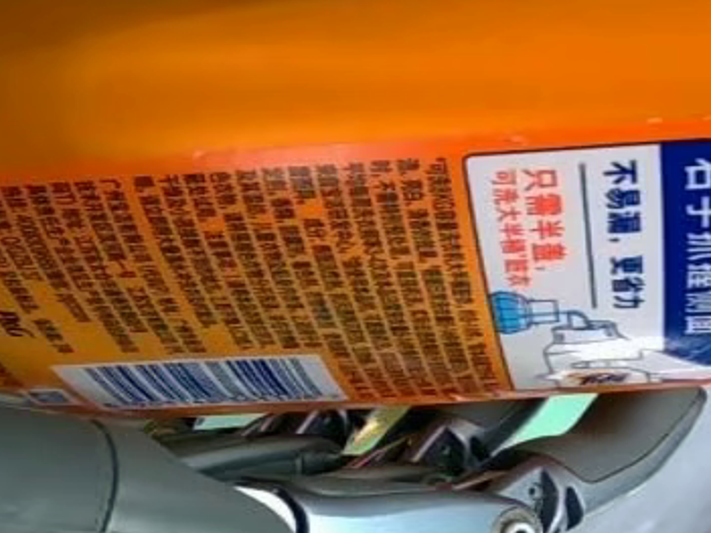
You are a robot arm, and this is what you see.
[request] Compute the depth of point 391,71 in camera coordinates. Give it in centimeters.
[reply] 9.8 cm.
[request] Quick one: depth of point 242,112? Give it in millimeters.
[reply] About 102 mm.
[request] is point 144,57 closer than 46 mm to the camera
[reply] nope
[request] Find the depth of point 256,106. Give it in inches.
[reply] Point 256,106 sits about 4.0 in away.
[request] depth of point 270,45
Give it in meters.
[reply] It's about 0.100 m away.
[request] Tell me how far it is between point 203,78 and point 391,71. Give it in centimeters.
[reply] approx 2.1 cm
